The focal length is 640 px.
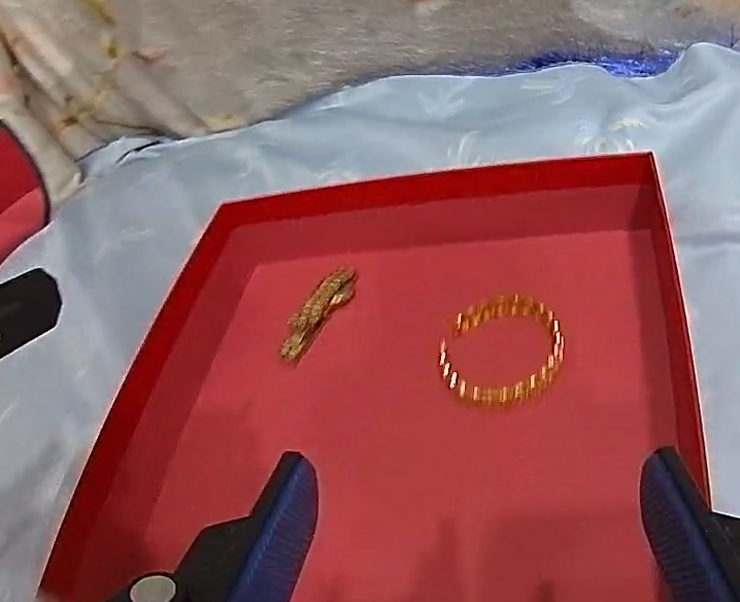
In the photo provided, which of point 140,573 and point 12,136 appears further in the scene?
point 12,136

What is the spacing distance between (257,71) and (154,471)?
330 mm

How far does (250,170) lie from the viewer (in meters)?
0.447

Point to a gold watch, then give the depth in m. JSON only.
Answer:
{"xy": [318, 311], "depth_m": 0.334}

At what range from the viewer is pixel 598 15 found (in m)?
0.370

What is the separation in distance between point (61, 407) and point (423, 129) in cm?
28.7

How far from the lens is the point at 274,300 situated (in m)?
0.362

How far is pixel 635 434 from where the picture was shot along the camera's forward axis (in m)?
0.236

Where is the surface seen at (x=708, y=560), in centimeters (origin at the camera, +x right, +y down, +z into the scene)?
(4.6, 3.7, 7.6)

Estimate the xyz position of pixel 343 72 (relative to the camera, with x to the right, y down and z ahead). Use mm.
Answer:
(-24, -176, 474)

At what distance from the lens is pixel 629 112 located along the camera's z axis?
32.8cm

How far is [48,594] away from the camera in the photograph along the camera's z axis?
0.696ft

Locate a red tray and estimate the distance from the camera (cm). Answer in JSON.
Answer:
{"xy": [136, 397], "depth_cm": 28.5}

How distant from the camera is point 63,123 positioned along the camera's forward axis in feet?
1.975

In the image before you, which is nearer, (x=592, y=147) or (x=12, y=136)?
(x=592, y=147)

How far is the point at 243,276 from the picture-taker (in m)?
0.380

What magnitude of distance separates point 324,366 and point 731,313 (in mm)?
197

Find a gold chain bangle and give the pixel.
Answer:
(504, 361)

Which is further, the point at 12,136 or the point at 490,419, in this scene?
the point at 12,136

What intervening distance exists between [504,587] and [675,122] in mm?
256
